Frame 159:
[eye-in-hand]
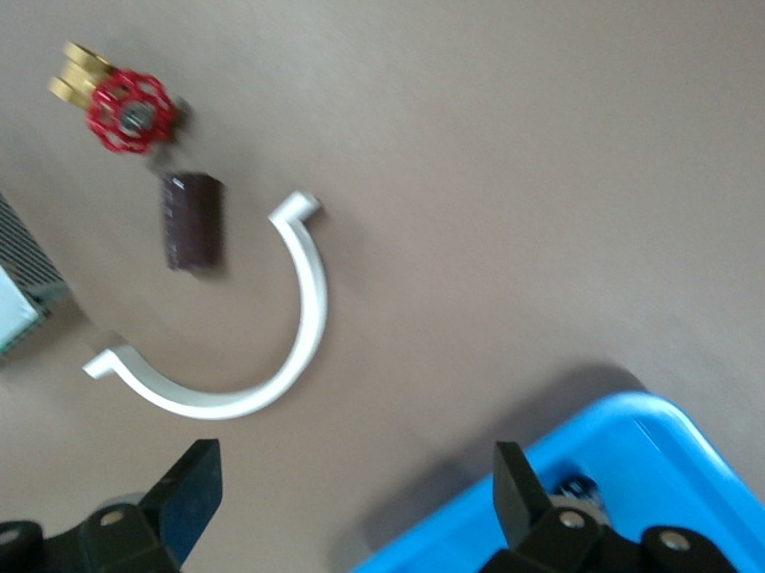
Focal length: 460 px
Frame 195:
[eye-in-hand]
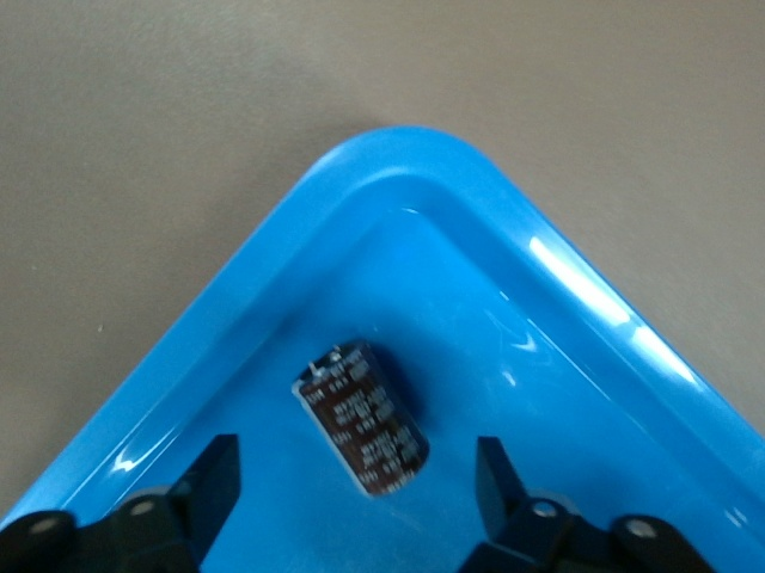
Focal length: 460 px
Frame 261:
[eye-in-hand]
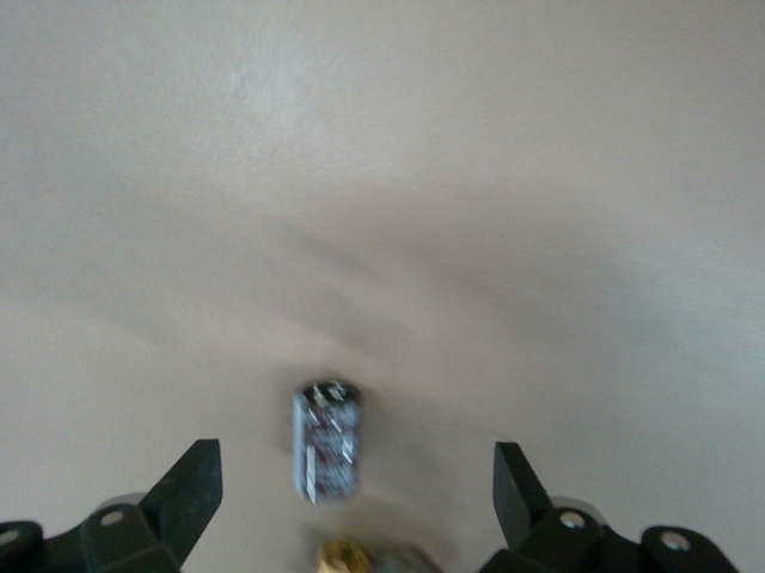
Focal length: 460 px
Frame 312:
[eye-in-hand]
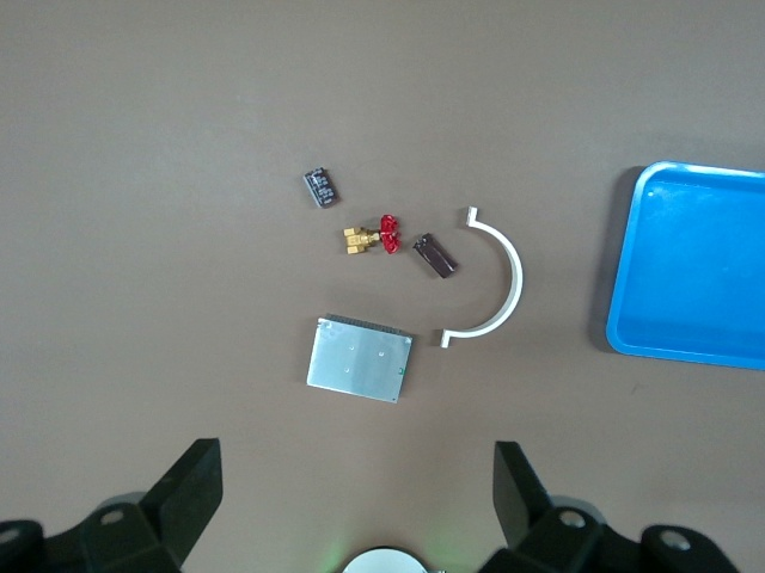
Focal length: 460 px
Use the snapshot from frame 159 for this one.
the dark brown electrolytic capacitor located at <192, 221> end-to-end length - 6.3 centimeters
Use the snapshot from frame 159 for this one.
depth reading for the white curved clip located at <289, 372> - 29.8 centimeters
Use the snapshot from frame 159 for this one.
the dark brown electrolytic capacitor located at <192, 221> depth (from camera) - 29.2 centimeters
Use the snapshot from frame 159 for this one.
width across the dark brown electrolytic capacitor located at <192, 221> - 3.7 centimeters
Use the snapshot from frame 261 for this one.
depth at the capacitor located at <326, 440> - 20.4 centimeters
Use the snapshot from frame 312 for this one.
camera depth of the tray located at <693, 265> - 65.1 centimeters
